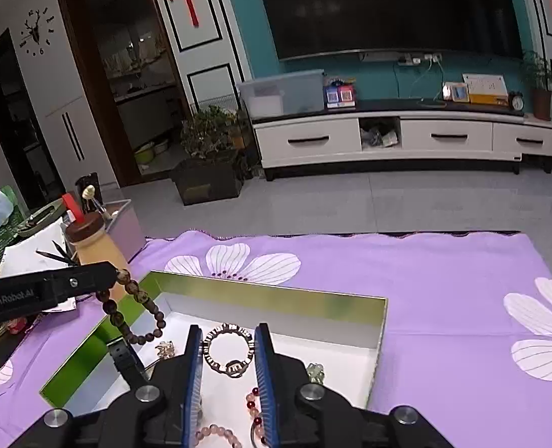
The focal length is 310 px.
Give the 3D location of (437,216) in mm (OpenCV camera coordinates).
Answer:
(756, -50, 1308)

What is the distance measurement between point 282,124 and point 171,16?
1.14 metres

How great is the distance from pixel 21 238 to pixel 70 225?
28.4 cm

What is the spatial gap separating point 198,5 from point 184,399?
2.24 m

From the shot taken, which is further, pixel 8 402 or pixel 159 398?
pixel 8 402

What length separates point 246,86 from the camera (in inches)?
64.97

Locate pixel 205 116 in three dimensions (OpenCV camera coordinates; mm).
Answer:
(-433, -702, 1884)

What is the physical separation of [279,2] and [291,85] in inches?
23.75

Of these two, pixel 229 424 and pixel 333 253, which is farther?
pixel 333 253

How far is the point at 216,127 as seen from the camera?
189.7 centimetres

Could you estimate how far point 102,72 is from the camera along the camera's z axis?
224.0 centimetres

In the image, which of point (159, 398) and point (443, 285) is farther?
point (443, 285)

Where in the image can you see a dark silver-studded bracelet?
[227,350]

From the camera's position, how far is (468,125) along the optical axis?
146.9 centimetres

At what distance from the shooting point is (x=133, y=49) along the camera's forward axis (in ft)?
11.19

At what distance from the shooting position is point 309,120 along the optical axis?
167.5 centimetres

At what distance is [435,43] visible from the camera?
4.883 feet

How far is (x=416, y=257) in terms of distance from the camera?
405 mm

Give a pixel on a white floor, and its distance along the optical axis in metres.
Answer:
(424,198), 1.459 metres

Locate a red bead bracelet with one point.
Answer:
(253,406)
